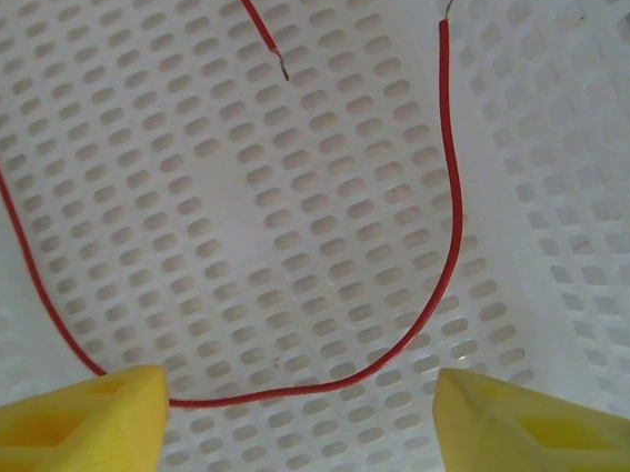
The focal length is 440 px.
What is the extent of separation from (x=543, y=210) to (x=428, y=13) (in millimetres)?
81

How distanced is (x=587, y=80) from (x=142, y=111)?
15.4 centimetres

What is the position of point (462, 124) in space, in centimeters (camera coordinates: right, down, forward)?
(5.4, -4.1, 16.2)

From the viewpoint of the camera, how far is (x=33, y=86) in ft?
0.579

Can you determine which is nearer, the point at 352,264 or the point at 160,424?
the point at 160,424

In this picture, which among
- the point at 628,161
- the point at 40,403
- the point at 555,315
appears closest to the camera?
the point at 40,403

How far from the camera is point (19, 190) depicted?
179 mm

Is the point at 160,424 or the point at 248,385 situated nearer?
the point at 160,424

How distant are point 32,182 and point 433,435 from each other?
195 mm

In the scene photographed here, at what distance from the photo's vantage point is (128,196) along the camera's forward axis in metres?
0.177

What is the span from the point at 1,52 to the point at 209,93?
0.092 meters

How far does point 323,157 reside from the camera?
172 millimetres

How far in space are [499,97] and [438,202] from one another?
43 millimetres

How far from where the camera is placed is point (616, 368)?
0.148m

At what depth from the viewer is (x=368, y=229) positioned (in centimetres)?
17.2

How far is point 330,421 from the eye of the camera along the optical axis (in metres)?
0.176

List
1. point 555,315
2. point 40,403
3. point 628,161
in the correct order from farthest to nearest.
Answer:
point 555,315
point 628,161
point 40,403

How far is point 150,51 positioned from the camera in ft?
0.570

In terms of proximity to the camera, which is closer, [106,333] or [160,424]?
[160,424]

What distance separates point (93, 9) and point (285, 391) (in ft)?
0.574

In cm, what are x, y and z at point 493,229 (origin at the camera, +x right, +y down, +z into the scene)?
(6.7, -0.3, 16.6)

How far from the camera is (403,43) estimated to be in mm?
168

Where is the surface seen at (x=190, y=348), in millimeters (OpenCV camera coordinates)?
(-51, 46, 178)
